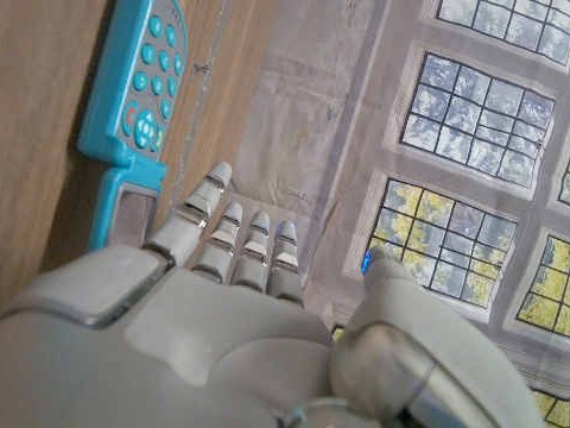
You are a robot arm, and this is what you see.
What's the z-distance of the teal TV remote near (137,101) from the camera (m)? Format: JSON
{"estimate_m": 0.128}

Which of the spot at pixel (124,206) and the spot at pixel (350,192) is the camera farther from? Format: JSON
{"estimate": "spot at pixel (350,192)"}

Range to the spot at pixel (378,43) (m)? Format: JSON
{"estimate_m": 0.550}

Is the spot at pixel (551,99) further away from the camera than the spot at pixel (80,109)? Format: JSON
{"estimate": true}

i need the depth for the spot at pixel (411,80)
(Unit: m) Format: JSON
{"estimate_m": 0.548}

